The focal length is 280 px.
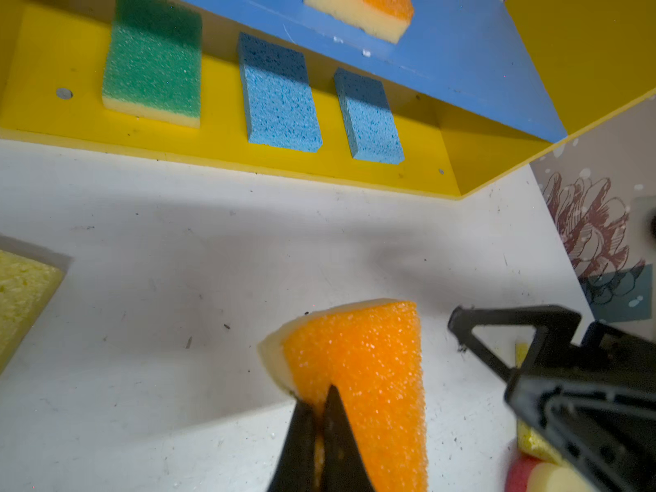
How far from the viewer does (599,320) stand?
582mm

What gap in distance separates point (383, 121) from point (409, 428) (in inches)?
13.22

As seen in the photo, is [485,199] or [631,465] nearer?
[631,465]

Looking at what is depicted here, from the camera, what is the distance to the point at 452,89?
218 mm

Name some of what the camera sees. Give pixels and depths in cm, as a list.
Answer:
- orange sponge [358,362]: 9.7 cm

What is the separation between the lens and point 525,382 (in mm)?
116

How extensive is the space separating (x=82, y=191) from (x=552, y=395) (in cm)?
29.7

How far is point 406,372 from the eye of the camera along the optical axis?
10.8cm

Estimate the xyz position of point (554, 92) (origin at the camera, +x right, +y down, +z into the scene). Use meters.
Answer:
(0.258, -0.165, 0.324)

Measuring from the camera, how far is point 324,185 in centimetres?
31.2

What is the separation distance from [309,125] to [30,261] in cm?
24.4

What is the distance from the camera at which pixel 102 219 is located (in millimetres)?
197

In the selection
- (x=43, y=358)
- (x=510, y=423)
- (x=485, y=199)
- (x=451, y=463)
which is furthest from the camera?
(x=485, y=199)

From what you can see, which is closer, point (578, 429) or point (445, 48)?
point (578, 429)

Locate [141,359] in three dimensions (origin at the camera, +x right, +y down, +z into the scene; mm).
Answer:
(-127, 72, 184)

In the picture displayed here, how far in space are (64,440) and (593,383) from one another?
0.863 ft

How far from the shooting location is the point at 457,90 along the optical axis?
22.1cm

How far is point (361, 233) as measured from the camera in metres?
0.316
